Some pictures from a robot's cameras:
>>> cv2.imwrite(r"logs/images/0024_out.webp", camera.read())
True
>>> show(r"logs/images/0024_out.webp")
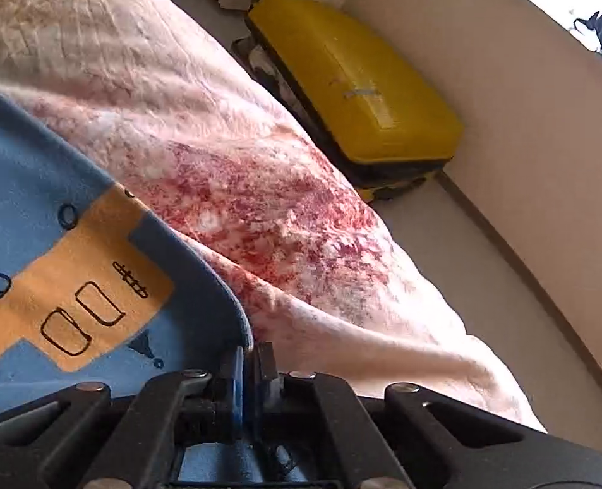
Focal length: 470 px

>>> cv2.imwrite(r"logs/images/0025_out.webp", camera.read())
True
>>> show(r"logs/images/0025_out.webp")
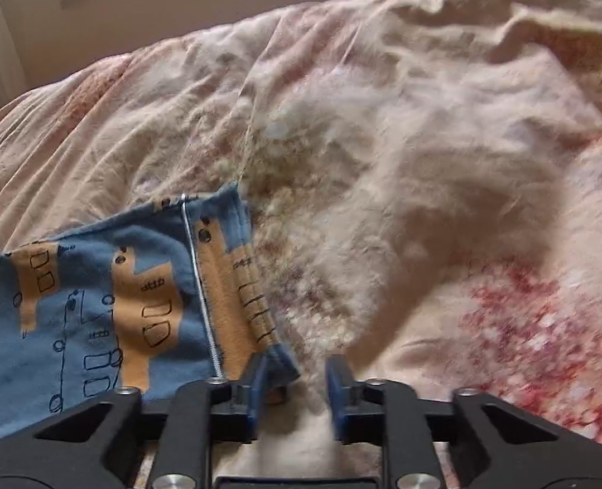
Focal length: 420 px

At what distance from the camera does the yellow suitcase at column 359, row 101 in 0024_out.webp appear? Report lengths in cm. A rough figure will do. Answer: About 105 cm
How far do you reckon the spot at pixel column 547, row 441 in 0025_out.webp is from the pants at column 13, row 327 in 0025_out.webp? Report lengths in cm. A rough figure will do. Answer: About 28 cm
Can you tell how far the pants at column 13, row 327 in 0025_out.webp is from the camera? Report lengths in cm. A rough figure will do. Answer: About 22 cm
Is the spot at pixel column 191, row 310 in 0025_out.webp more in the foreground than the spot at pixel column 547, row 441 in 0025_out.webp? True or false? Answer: False
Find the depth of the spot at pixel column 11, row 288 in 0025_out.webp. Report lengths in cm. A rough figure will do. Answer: About 24 cm
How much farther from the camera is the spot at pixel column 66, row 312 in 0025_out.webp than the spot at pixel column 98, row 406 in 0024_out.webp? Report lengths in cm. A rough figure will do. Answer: 14 cm
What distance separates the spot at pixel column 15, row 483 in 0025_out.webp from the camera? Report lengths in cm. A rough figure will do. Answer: About 5 cm
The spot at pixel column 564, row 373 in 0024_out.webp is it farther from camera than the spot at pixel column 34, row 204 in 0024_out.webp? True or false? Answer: True
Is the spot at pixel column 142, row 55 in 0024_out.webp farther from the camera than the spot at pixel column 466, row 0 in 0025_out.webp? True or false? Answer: False
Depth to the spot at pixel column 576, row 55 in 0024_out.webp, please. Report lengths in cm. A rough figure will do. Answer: About 101 cm
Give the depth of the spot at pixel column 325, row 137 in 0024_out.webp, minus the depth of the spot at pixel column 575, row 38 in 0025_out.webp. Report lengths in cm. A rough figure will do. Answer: 86 cm
